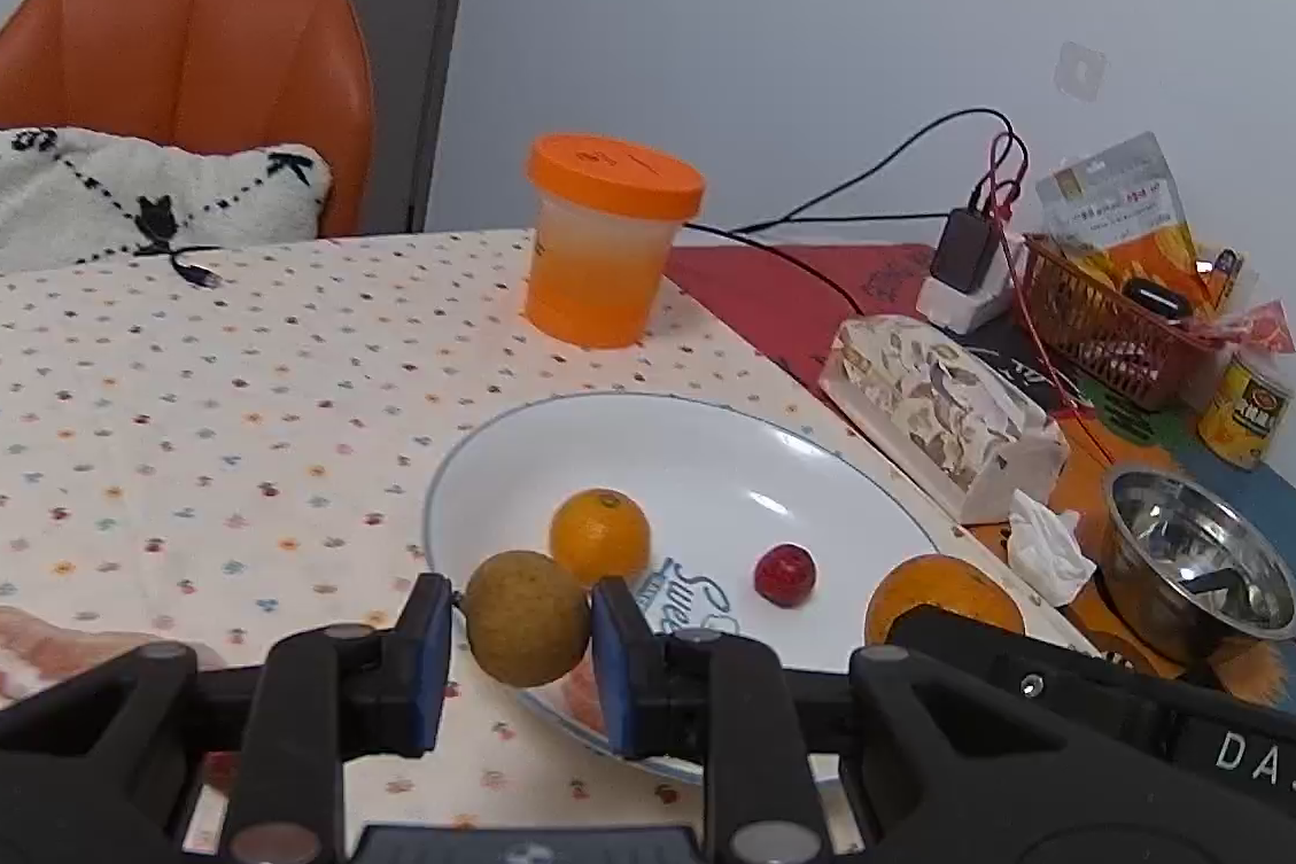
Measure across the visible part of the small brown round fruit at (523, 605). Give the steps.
Real span ≈ 2.5 cm
Endpoints: (514, 551), (537, 686)
Apparent span = √((537 - 514)² + (686 - 551)²) = 137 px
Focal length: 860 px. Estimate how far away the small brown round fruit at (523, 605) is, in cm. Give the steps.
Distance from the camera = focal length · real span / apparent span = 860 · 2.5 / 137 = 15.7 cm
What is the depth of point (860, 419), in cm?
47.3
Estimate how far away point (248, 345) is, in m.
0.436
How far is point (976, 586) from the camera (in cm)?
18.1
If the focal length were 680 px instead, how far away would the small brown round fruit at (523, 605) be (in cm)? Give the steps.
Distance from the camera = focal length · real span / apparent span = 680 · 2.5 / 137 = 12.4 cm
